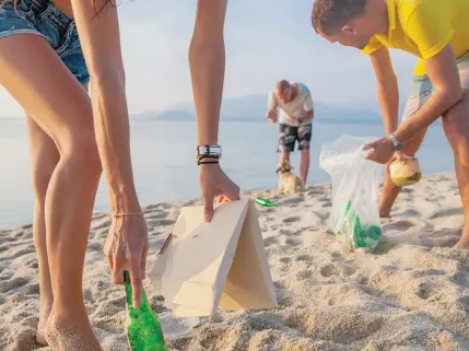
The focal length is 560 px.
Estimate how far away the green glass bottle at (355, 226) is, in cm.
280.3
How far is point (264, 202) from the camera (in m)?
4.508
